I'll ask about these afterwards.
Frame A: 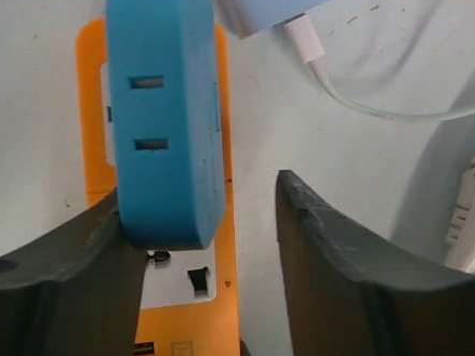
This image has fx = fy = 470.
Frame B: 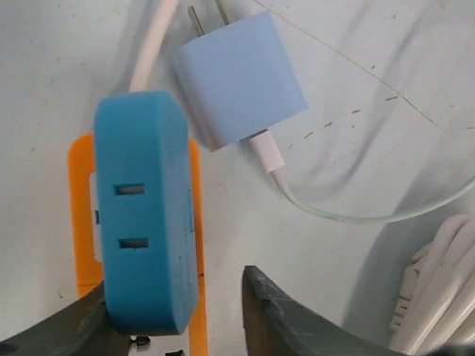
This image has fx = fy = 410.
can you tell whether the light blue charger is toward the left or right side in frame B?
Left.
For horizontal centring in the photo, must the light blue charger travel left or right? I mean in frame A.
Right.
